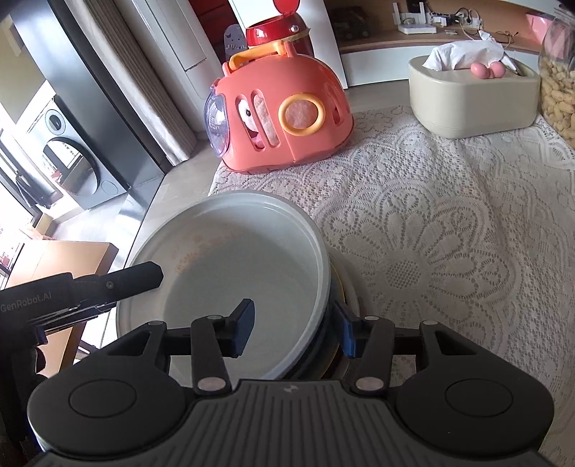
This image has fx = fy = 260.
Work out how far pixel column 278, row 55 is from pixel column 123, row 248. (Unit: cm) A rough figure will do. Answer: I'd say 122cm.
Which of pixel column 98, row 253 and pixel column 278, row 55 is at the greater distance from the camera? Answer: It's pixel column 278, row 55.
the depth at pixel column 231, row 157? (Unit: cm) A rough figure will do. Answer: Roughly 38cm from the viewpoint.
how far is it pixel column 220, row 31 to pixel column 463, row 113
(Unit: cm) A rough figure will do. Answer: My estimate is 157cm.
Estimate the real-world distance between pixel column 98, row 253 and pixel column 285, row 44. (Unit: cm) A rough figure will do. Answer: I get 35cm.
